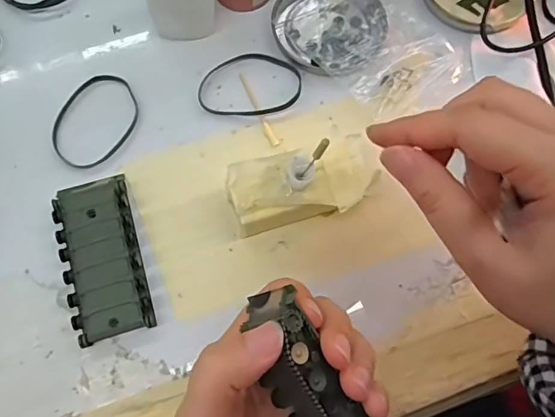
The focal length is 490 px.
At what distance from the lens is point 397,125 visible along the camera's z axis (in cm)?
21.5

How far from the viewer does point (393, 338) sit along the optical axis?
291mm

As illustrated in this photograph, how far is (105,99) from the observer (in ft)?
1.049

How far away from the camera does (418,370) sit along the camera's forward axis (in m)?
0.285

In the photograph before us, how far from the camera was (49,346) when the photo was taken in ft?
0.911

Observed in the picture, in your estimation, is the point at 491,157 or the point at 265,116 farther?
the point at 265,116

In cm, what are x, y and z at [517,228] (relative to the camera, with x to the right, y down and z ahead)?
(9.1, 0.7, 19.0)

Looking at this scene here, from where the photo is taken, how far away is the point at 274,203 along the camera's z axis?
27.3cm

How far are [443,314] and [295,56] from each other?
0.193m

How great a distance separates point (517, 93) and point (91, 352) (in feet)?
0.832

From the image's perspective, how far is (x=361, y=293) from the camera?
29.8 cm

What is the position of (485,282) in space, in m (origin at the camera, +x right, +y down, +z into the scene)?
(0.085, 0.030, 0.205)

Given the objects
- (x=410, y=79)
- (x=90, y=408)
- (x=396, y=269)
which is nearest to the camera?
(x=90, y=408)

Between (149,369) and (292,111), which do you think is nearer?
(149,369)

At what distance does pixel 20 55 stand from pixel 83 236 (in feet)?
0.482

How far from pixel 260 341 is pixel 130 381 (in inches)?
4.83

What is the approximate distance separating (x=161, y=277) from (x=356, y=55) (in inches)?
7.72

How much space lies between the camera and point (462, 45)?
0.345m

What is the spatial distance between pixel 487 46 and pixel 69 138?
0.288 meters

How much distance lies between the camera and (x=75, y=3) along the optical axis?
13.46 inches

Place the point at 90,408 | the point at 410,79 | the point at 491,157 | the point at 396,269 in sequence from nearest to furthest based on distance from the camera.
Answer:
the point at 491,157 < the point at 90,408 < the point at 396,269 < the point at 410,79

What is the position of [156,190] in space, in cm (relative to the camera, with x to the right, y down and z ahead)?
(-7.7, -1.2, 30.6)
